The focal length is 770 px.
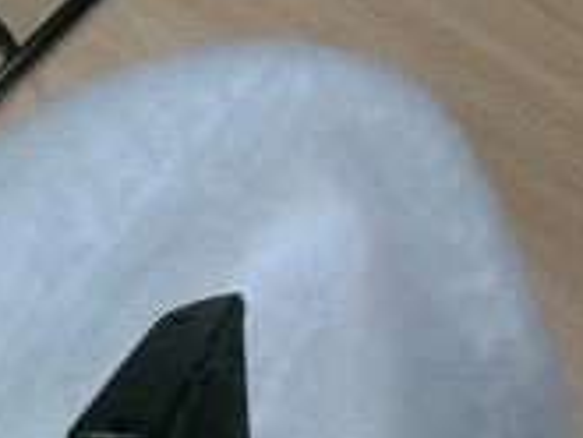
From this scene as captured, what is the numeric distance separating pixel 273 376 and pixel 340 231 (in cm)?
3.6

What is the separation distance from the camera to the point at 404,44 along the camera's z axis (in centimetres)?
21.0

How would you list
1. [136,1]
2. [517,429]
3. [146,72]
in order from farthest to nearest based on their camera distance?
[136,1]
[146,72]
[517,429]

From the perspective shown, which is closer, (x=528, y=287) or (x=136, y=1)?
(x=528, y=287)

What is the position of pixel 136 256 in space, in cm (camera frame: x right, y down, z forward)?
(-3.4, 0.9, 17.7)

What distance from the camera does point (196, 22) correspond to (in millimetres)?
217

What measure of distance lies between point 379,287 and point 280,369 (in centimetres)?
2.9

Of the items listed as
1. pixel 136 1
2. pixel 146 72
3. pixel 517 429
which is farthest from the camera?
pixel 136 1

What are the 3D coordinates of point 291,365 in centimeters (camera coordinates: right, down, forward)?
(0.0, 3.3, 17.0)

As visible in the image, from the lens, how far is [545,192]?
0.189 metres

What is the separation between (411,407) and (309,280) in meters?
0.037

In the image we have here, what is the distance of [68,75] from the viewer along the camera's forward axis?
0.695 ft

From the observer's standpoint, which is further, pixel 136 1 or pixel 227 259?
pixel 136 1

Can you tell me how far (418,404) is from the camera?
164mm

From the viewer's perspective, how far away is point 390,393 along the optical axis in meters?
0.166

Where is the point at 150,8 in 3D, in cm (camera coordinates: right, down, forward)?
(-3.7, -5.6, 21.9)

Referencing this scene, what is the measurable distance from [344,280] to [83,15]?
10.5cm

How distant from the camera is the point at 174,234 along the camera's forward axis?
17.8 centimetres

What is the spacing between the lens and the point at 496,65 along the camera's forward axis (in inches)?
8.10

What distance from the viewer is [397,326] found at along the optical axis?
0.558ft

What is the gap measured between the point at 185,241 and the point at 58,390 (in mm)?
42
